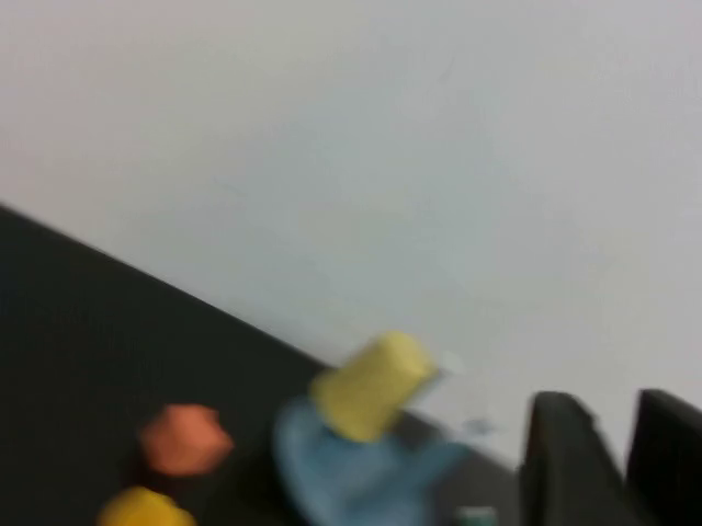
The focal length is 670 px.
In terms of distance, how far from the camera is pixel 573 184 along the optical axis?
2.393 feet

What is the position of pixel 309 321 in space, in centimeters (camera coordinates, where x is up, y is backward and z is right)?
(-6.1, -78.3, -5.2)

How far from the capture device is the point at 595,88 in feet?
2.22

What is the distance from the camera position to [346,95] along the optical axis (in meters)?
0.65

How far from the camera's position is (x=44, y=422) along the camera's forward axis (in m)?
0.48

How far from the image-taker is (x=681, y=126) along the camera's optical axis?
706 mm

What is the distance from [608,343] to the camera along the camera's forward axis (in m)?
0.85

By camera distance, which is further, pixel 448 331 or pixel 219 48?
pixel 448 331

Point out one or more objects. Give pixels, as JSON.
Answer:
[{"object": "stand", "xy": [339, 471]}]

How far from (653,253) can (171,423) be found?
0.58m

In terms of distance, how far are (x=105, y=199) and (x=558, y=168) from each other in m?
0.47

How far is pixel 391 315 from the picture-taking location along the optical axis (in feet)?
2.60

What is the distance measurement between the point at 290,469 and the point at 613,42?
51.4 centimetres

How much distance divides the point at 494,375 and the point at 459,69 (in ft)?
1.32

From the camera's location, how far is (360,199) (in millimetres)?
706

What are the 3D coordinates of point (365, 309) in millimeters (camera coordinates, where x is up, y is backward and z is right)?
(-47, -783, 14)

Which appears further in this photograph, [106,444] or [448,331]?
[448,331]

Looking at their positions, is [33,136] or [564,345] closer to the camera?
[33,136]
